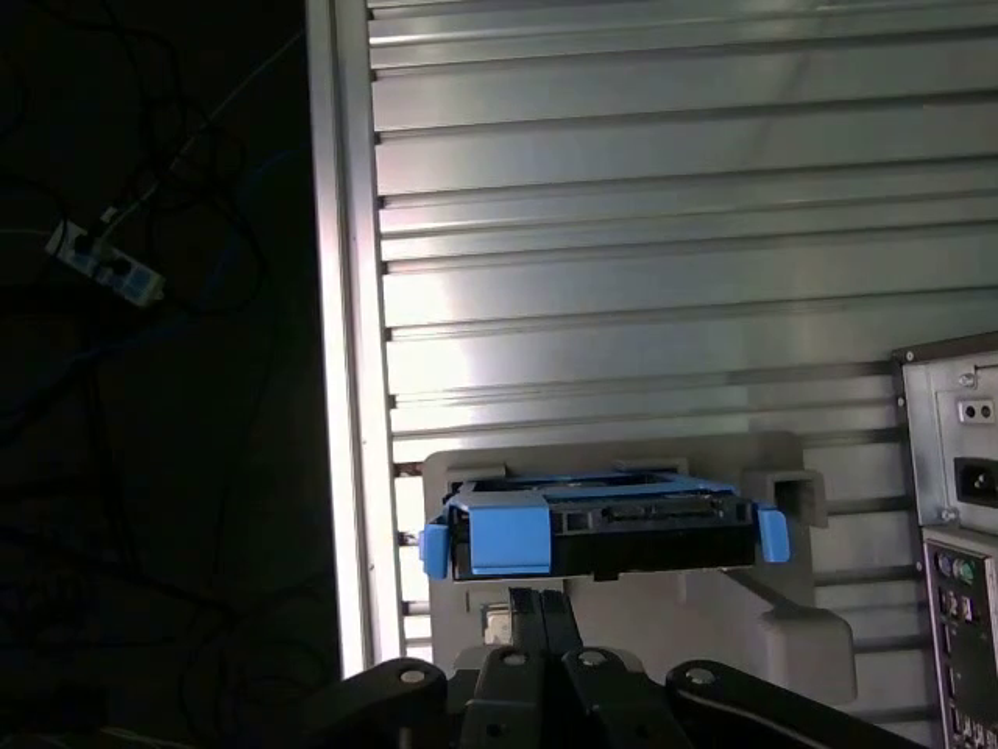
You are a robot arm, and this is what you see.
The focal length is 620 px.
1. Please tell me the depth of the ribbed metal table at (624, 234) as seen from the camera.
about 36.6 centimeters
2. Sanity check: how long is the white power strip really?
about 24.3 centimeters
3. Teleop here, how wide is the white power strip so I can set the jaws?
about 7.2 centimeters
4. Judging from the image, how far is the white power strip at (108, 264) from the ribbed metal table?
about 118.0 centimeters
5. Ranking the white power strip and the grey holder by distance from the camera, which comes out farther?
the white power strip
